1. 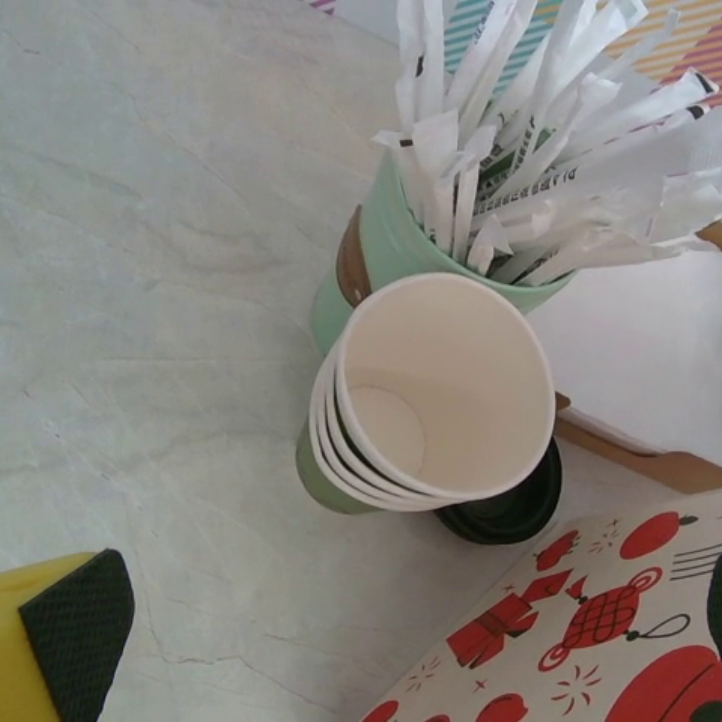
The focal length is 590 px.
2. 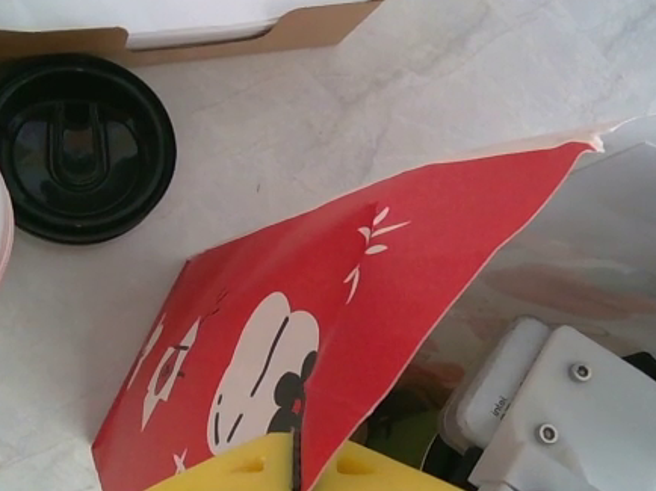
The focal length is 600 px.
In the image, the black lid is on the left.
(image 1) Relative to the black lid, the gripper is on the left.
